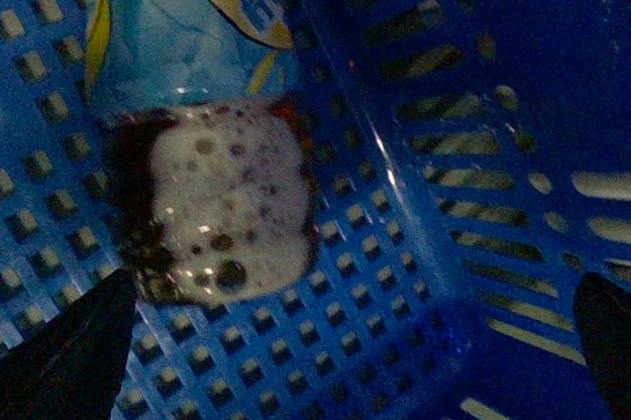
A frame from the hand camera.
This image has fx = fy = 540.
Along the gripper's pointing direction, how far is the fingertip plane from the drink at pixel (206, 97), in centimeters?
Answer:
5 cm
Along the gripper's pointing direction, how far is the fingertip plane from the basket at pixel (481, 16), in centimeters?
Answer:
8 cm
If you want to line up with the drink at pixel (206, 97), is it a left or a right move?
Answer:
Left
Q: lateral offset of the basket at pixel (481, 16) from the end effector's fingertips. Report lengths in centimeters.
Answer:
4 cm right
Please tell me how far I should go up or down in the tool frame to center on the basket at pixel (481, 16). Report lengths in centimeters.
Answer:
3 cm up
